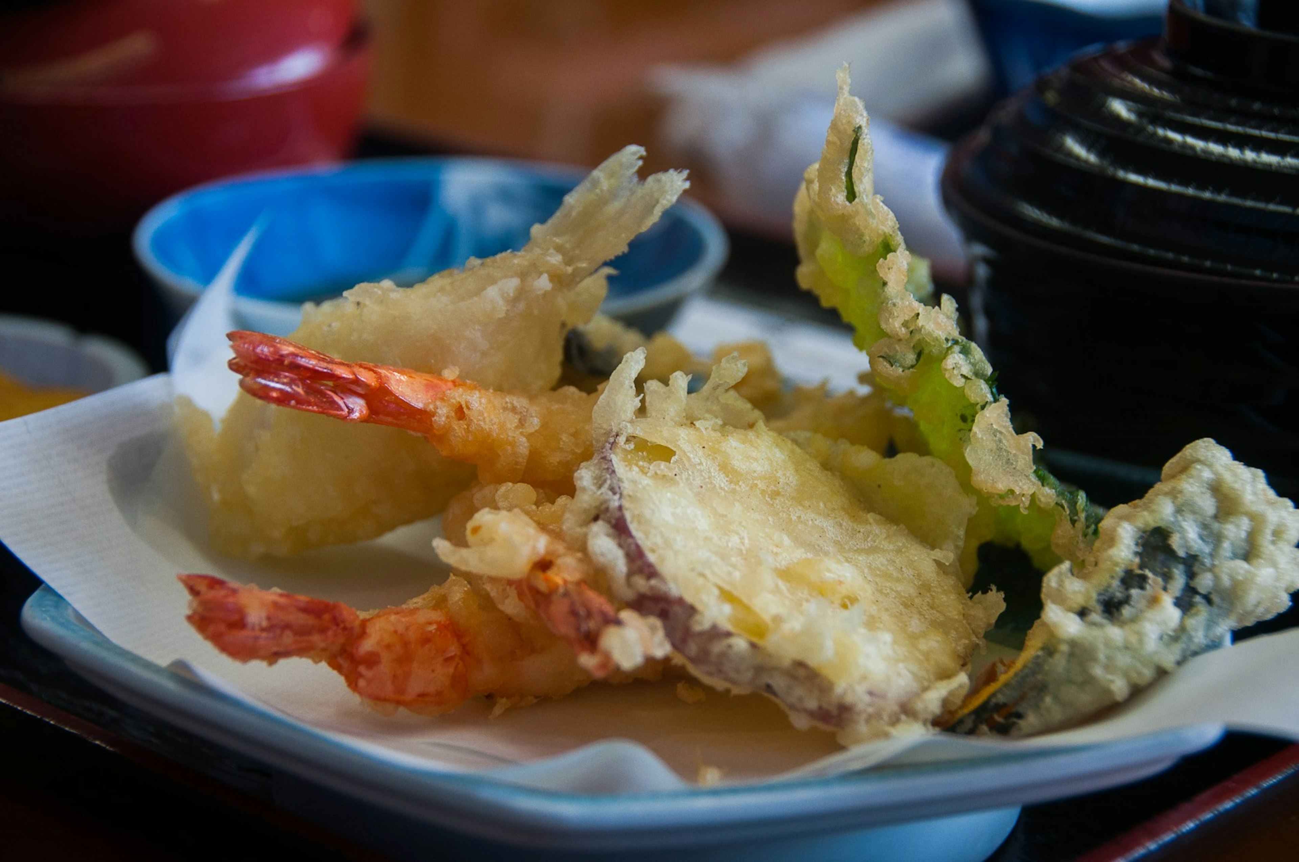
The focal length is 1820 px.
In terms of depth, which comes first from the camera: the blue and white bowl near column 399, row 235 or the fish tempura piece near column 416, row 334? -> The fish tempura piece
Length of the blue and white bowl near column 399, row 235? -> 5.5 in
